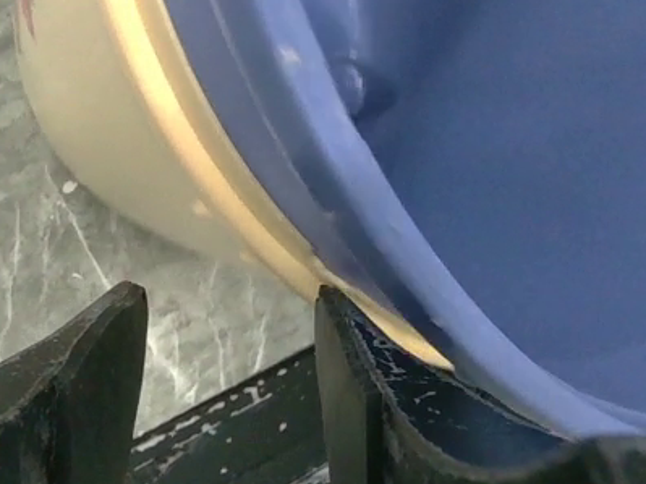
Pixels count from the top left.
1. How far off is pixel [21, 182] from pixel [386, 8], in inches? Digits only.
7.8
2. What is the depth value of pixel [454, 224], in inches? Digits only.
10.3
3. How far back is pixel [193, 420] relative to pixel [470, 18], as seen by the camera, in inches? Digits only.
3.9
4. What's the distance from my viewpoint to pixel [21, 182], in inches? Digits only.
13.5
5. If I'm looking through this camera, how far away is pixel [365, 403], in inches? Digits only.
3.7
